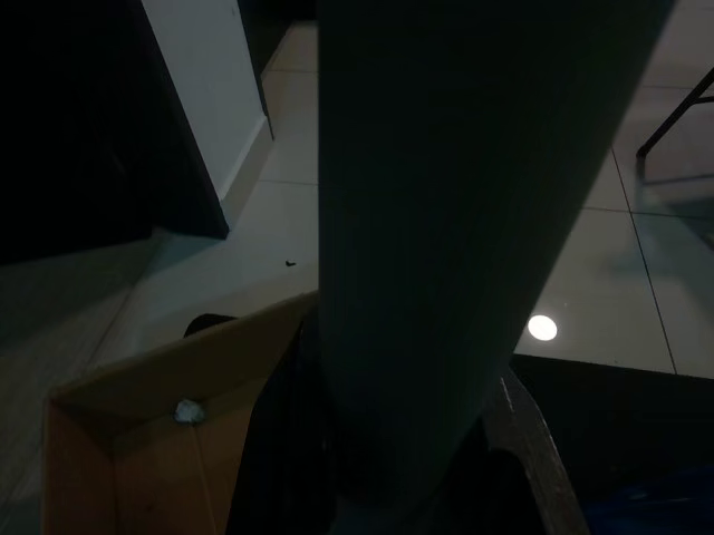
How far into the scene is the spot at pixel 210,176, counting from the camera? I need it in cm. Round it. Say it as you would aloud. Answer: Ninety-one centimetres.
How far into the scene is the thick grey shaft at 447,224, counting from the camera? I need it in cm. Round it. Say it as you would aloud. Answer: Five centimetres.
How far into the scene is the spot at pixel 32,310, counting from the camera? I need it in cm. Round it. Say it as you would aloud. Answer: Ninety-two centimetres.
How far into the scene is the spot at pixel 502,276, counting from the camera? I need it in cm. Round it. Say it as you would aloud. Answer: Five centimetres.
